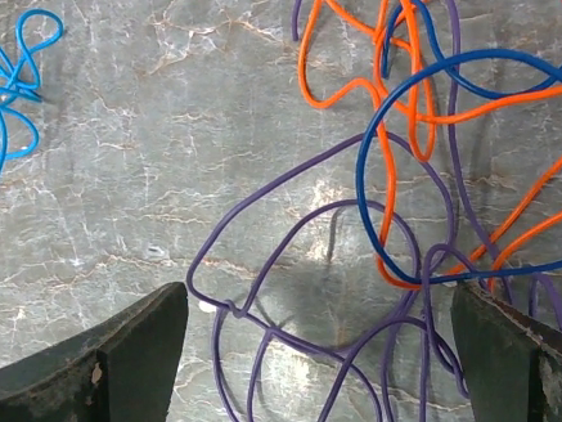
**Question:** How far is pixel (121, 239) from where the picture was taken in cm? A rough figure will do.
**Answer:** Depth: 21 centimetres.

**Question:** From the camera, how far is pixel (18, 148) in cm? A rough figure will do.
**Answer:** Pixel (18, 148) sits about 23 centimetres away.

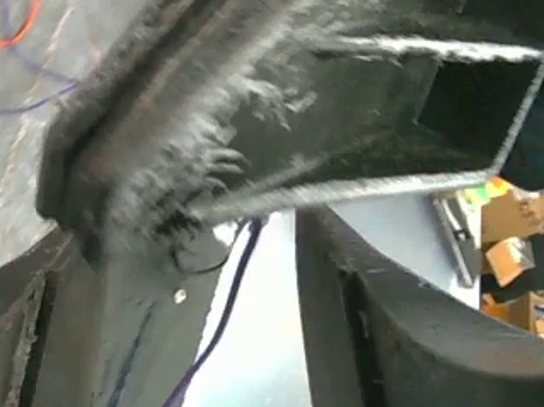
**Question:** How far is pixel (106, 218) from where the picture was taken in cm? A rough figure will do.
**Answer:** Depth: 7 centimetres.

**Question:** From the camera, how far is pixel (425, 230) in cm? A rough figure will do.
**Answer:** Pixel (425, 230) sits about 83 centimetres away.

